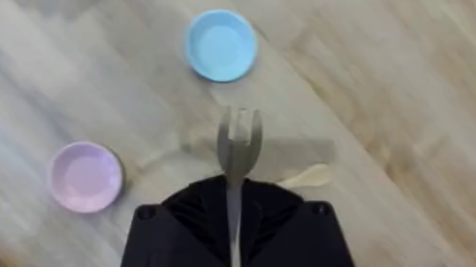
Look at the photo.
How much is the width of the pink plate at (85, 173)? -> Roughly 78 millimeters
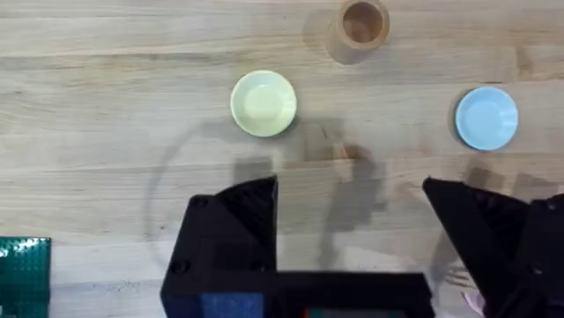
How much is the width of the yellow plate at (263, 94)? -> Roughly 80 millimeters
